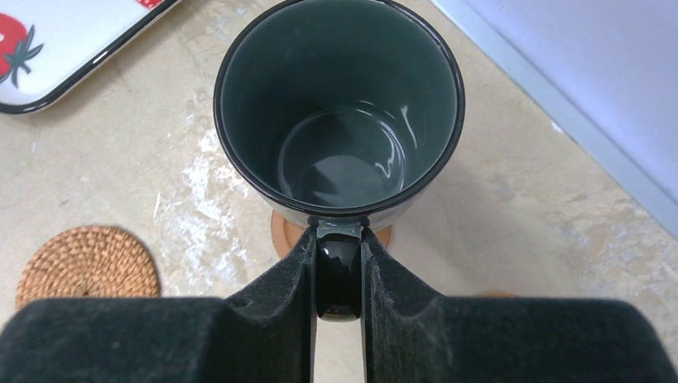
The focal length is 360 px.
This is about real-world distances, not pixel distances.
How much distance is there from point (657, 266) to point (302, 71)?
0.30 meters

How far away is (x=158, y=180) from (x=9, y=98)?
0.14 m

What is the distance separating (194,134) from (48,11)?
6.58 inches

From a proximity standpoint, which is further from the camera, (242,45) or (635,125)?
(635,125)

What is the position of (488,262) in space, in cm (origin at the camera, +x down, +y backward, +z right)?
(5.4, -26.9, 11.3)

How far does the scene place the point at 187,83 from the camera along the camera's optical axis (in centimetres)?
29.6

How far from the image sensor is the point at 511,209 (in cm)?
27.5

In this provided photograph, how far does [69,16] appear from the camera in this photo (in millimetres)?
303

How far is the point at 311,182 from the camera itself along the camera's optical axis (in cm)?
18.4

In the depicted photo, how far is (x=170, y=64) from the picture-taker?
0.979ft

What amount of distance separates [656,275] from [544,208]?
9.6 cm

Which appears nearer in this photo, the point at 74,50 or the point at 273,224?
the point at 273,224

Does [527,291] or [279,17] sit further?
[527,291]

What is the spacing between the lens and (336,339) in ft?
0.87

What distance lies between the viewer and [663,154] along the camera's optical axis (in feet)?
0.90

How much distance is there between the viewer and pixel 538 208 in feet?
0.90

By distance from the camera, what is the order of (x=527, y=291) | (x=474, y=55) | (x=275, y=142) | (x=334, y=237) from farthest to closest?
(x=474, y=55), (x=527, y=291), (x=275, y=142), (x=334, y=237)

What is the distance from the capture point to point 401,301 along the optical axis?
0.07 meters

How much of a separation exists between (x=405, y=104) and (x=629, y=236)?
231mm

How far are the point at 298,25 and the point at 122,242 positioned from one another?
224 mm

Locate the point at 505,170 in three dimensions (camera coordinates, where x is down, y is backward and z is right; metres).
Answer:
(-0.016, -0.279, 0.130)

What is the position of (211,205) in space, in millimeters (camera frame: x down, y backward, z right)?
(11, -281, -99)

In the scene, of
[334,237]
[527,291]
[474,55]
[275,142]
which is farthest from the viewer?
[474,55]
